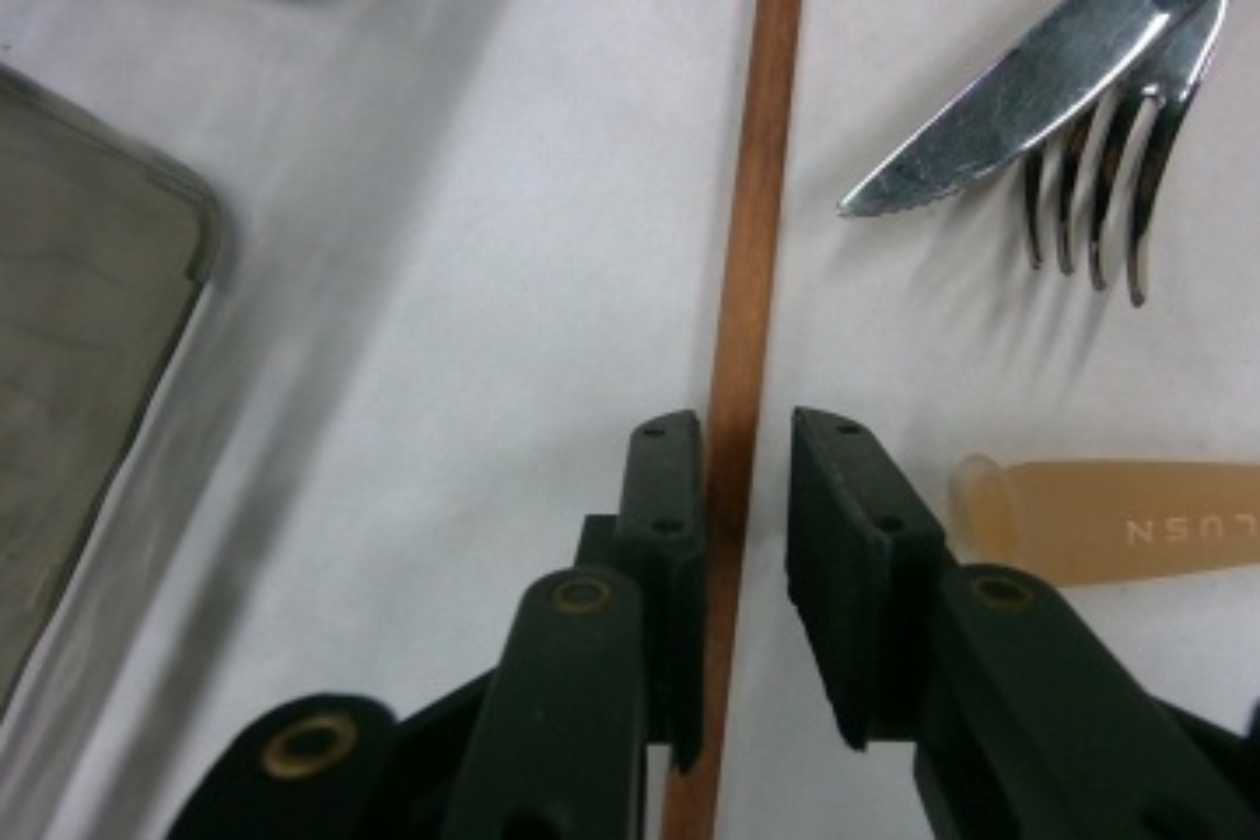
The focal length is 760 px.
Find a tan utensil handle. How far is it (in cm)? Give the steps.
Pixel: (1083, 519)
Endpoints: (1186, 464), (1186, 573)
Apparent size = 573 - 464 = 109 px
True size: about 1.5 cm
Distance from the camera = focal length * true size / apparent size = 760 * 1.5 / 109 = 10.5 cm
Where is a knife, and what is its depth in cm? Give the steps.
Pixel: (1086, 43)
Endpoints: (987, 67), (1047, 135)
Apparent size = sqrt((1047 - 987)^2 + (135 - 67)^2) = 91 px
True size: about 1.3 cm
Distance from the camera = focal length * true size / apparent size = 760 * 1.3 / 91 = 10.9 cm
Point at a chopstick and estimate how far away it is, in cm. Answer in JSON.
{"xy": [740, 341], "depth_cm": 11.6}
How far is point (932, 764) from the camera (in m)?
0.070
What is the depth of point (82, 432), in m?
0.099
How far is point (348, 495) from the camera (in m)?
0.114
